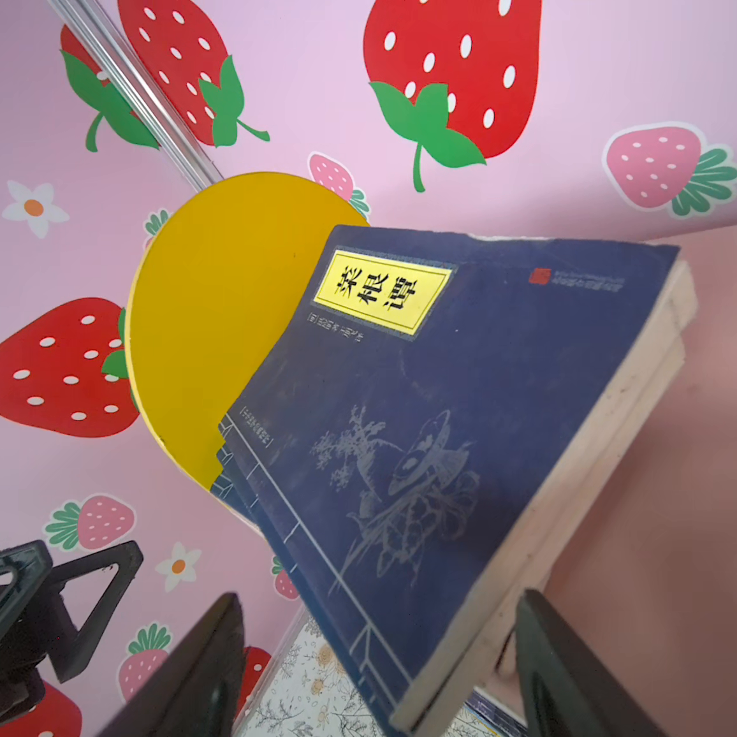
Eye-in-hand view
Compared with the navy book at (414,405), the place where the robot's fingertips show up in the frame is lower.
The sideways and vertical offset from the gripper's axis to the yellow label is 3 mm to the right and 32 mm up.
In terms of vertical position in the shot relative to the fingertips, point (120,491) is further up.
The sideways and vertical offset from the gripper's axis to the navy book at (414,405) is 13 mm to the right and 15 mm up.
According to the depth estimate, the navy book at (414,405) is 143 mm from the camera.
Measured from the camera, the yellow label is 193 mm away.
